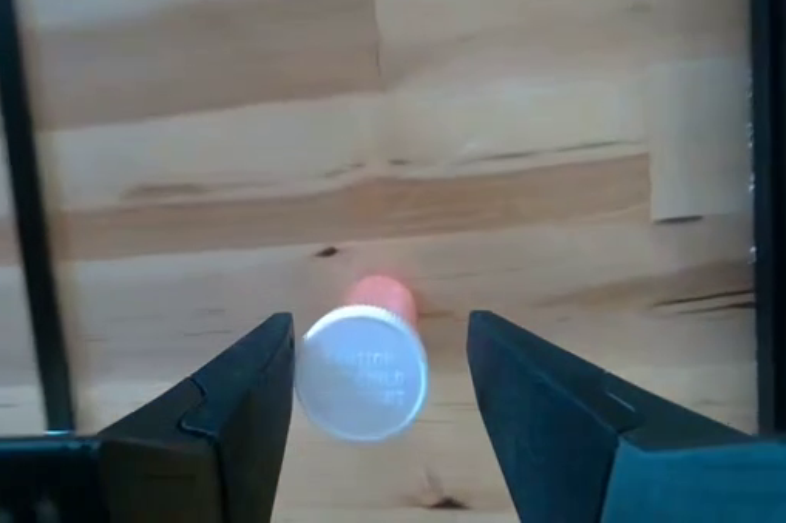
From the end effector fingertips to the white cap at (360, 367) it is 1.1 centimeters.
